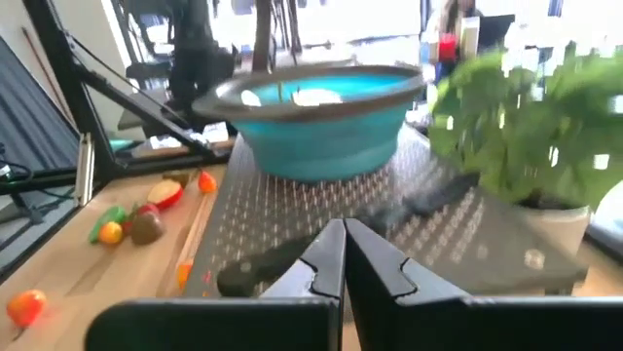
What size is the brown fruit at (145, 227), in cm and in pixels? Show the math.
Real span ≈ 4.5 cm
Opposite edges: (138, 214), (152, 241)
Span in pixels = √((152 - 138)² + (241 - 214)²) = 30 px
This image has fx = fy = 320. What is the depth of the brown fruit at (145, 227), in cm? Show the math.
Distance = focal length × real span / span in pixels = 320 × 4.5 / 30 = 48.0 cm
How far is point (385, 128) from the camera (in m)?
0.246
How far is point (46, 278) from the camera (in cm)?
40.8
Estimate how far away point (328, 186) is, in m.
0.273
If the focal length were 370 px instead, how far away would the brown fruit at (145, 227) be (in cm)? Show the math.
Distance = focal length × real span / span in pixels = 370 × 4.5 / 30 = 55.5 cm
